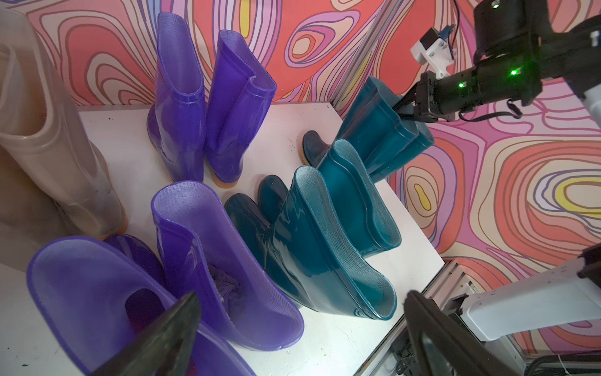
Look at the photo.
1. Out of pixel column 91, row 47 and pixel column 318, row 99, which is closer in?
pixel column 91, row 47
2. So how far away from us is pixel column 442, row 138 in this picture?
654 millimetres
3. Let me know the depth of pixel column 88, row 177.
239 millimetres
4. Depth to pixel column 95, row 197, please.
267 millimetres
